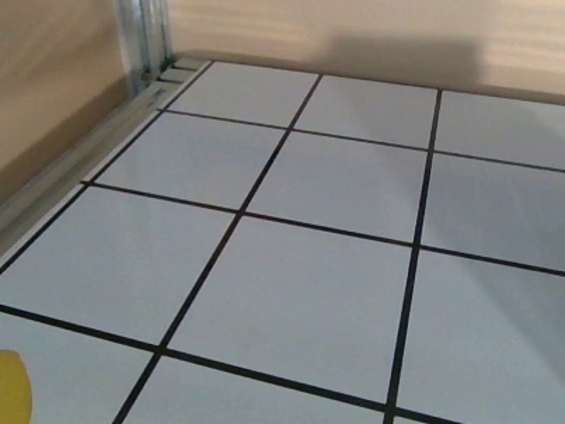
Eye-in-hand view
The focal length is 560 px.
Along the camera's viewing axis, pixel 93,294 is 269 mm out.
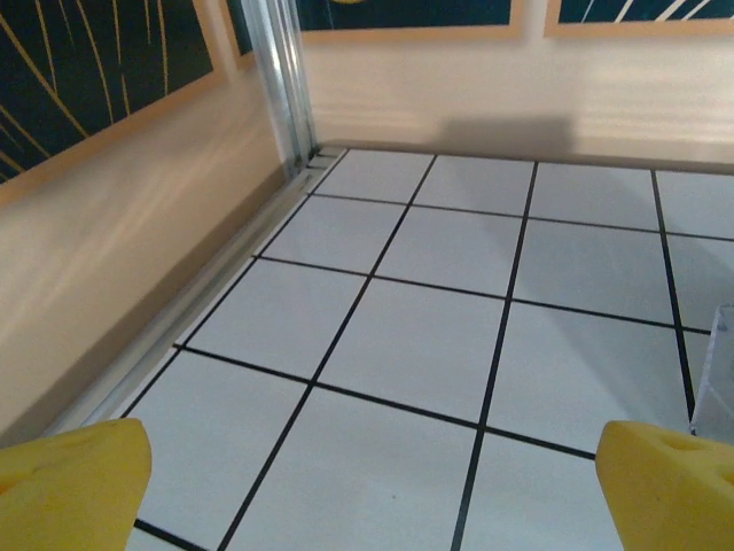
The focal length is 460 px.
Along the camera's viewing axis, pixel 415,276 is 333 mm out.
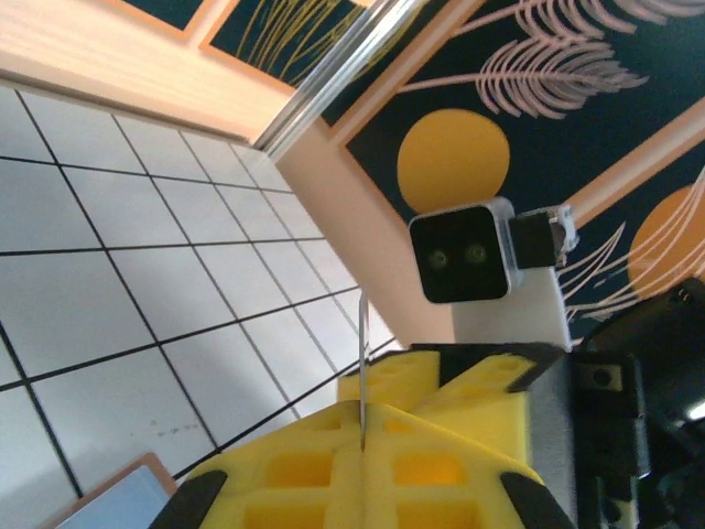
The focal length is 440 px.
Along the camera's viewing axis, pixel 69,230 is 367 mm out.
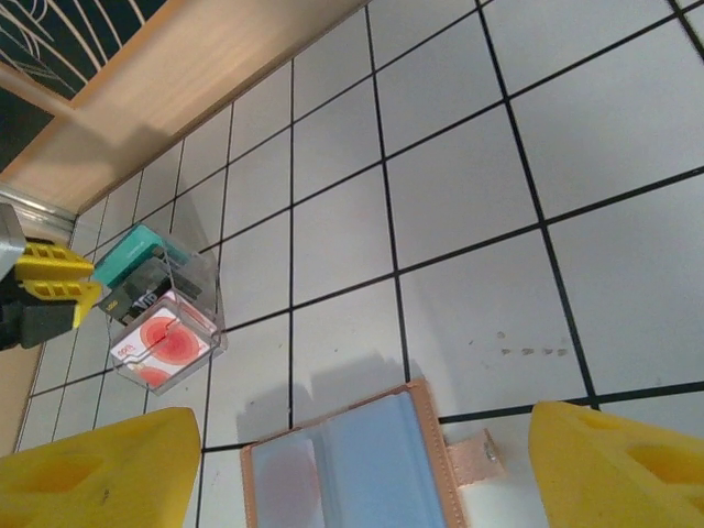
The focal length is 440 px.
Along the camera's viewing axis, pixel 304,265 is 363 mm out.
